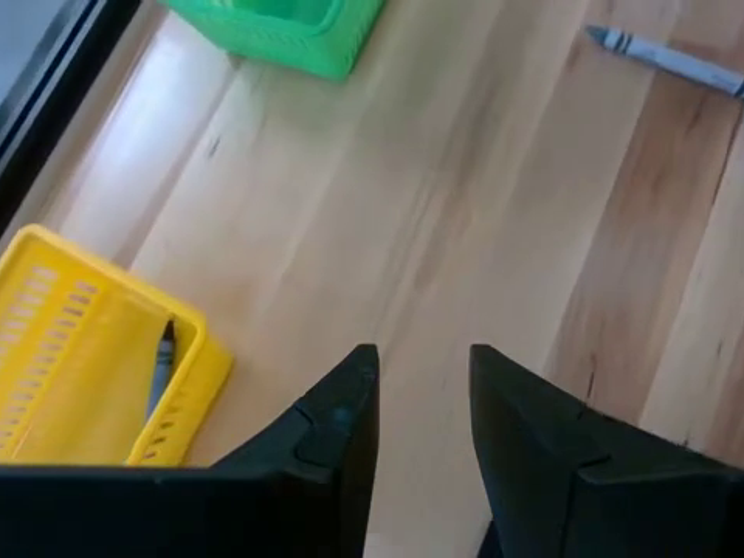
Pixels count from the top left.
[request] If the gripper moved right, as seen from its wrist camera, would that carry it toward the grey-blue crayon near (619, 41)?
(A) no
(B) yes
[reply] B
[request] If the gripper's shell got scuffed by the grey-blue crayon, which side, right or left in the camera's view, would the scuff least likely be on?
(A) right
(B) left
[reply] B
